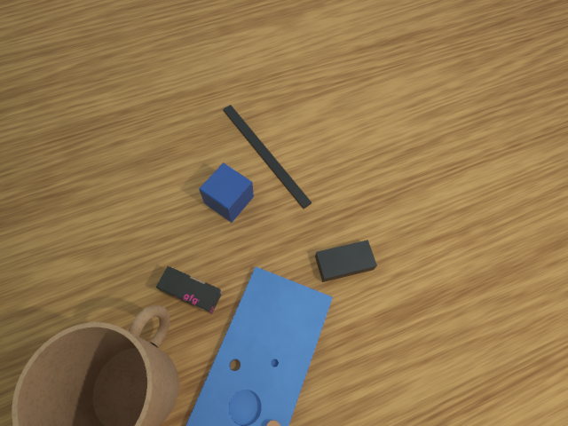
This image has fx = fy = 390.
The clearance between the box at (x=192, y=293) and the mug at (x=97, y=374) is 3 cm.
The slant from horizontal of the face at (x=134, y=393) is 0°.
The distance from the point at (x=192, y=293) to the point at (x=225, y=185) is 12 cm.
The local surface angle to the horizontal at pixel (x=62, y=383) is 87°.
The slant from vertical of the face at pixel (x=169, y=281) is 90°.
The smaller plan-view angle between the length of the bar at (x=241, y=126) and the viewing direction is 40°.
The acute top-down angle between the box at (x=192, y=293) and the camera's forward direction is 71°.
